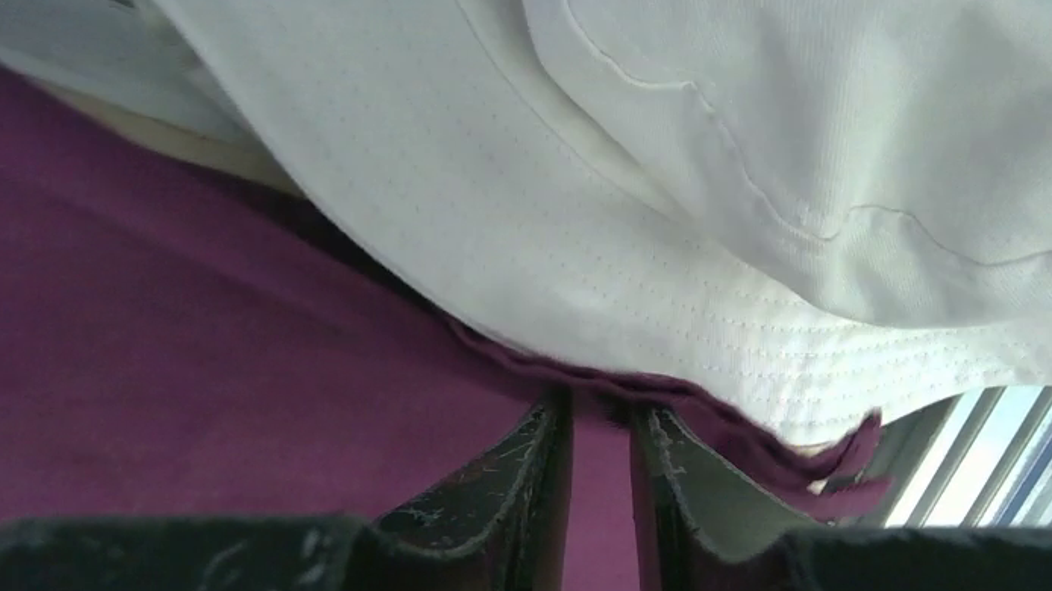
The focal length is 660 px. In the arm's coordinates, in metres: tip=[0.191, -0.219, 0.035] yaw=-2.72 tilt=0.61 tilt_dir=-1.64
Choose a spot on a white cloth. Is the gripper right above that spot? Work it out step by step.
White cloth: at (696, 147)
Spot straight below the gripper: (574, 354)
Gap right in the picture ≈ 0.022 m
Gap up in the picture ≈ 0.054 m
Picture right, in the arm's axes = (cos(yaw), sin(yaw)) = (cos(-2.72), sin(-2.72)) = (-0.912, -0.409)
Picture up, in the arm's axes = (-sin(yaw), cos(yaw)) = (0.409, -0.912)
Move = gap right * picture right + gap up * picture up = 0.022 * (-0.912, -0.409) + 0.054 * (0.409, -0.912) = (0.002, -0.058) m
Target = tip + move = (0.191, -0.219) + (0.002, -0.058) = (0.193, -0.277) m
Length of the move = sqrt(0.002^2 + (-0.058)^2) = 0.058 m
Lined up (within 0.02 m)? 0.058 >= 0.02, so no
